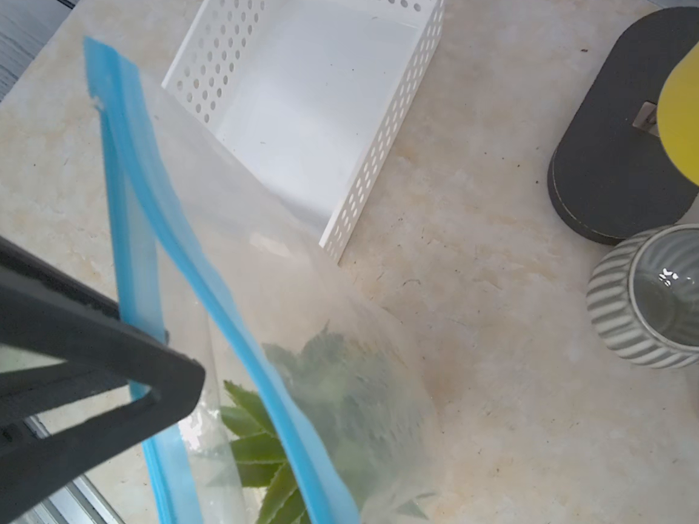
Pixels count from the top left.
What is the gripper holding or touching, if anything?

a clear zip bag's blue-edged opening

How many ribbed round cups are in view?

one

Length of the straight line joining the surface at (633,434) and the striped mug at (676,295), in inches? Use a full sentence.

The distance from the surface at (633,434) to the striped mug at (676,295) is 4.5 inches.

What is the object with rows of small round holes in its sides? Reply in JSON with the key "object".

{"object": "white plastic basket"}

Looking at this photo, is the surface at (294,100) or the striped mug at (676,295) farther from where the picture was taken? Use a full sentence.

In this photo, of the surface at (294,100) and the striped mug at (676,295), the more distant one is the surface at (294,100).

How far is the surface at (587,197) from the surface at (294,100), in inches? Use a full sentence.

The straight-line distance between the surface at (587,197) and the surface at (294,100) is 11.7 inches.

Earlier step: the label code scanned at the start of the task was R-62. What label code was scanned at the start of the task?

The label code scanned at the start was R-62.

